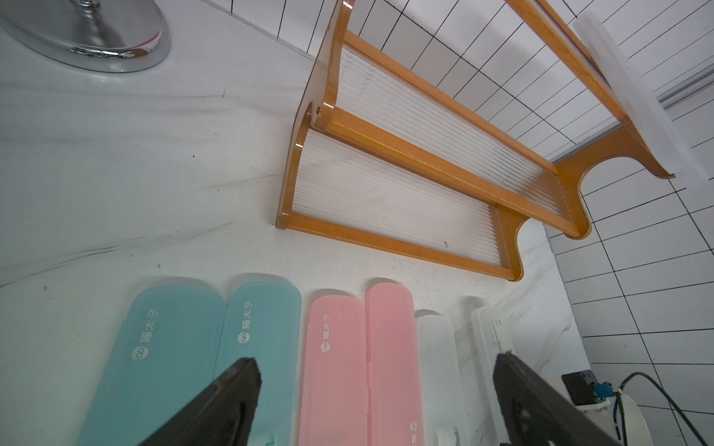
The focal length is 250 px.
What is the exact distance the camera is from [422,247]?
0.417 m

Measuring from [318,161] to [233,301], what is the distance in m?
0.221

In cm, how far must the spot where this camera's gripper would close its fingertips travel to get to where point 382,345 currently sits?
25.3

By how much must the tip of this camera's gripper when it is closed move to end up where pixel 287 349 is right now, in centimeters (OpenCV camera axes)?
(-8.4, 7.4, 16.8)

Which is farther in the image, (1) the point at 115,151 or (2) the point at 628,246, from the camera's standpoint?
(2) the point at 628,246

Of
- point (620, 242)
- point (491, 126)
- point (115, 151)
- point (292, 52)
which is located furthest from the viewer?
point (620, 242)

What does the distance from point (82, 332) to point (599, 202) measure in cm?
100.8

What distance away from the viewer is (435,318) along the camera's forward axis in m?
0.390

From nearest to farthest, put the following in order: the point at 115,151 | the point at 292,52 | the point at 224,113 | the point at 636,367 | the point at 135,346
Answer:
the point at 135,346 → the point at 115,151 → the point at 224,113 → the point at 292,52 → the point at 636,367

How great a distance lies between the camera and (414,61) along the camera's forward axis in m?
0.534

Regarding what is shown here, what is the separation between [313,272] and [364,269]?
0.079 m

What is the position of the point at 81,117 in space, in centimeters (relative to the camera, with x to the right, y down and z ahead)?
(-29.6, -10.3, 25.9)

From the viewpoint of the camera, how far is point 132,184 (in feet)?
0.857

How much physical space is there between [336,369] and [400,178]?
1.046 ft

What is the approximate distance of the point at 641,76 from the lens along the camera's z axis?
0.558 m

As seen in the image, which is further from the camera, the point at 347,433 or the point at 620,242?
the point at 620,242

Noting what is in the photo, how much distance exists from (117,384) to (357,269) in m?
0.254

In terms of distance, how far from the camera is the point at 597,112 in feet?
2.162

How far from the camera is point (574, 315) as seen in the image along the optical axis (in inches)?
27.31

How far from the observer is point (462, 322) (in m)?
0.437

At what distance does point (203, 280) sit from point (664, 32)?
0.879 meters

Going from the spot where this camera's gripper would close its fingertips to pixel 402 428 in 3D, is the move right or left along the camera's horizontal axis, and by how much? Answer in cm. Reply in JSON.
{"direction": "right", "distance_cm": 4.2}

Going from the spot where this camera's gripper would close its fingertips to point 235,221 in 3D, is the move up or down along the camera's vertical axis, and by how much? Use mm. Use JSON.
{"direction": "up", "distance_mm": 53}

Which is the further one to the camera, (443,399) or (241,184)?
(443,399)

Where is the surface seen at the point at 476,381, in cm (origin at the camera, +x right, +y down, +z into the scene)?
(17.9, 24.1, 40.9)

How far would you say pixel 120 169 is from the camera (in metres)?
0.260

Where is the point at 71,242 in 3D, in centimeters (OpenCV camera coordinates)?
(-26.4, 1.5, 22.2)
